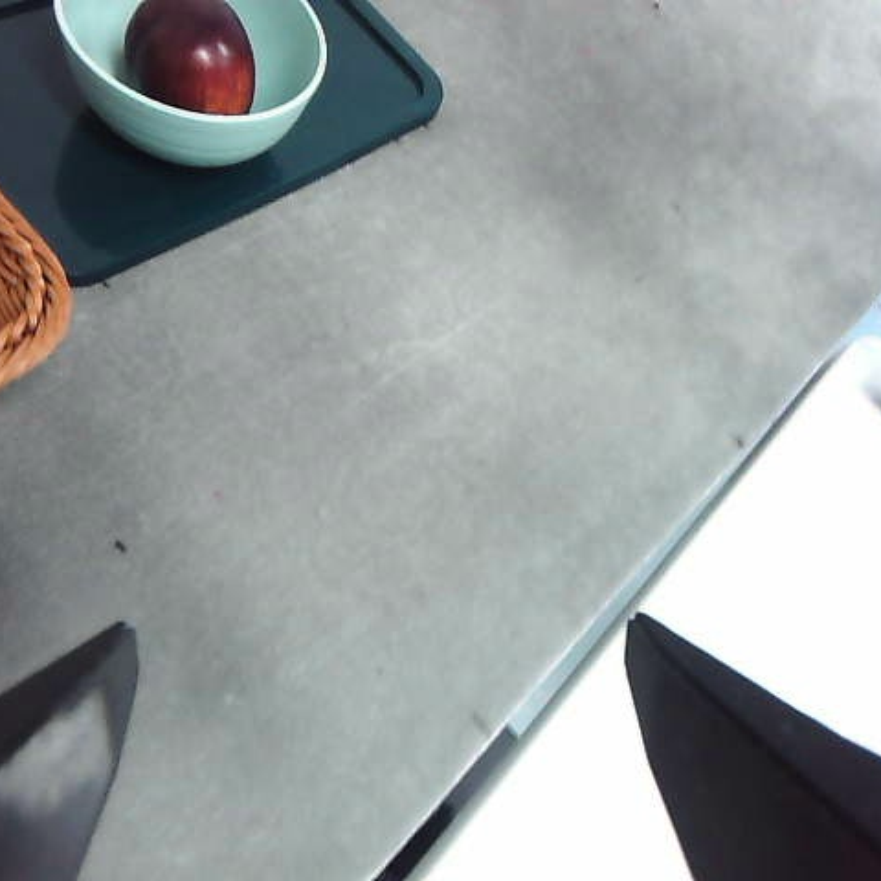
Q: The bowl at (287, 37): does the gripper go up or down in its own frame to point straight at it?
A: Up.
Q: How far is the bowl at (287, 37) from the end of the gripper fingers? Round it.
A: Approximately 37 centimeters.
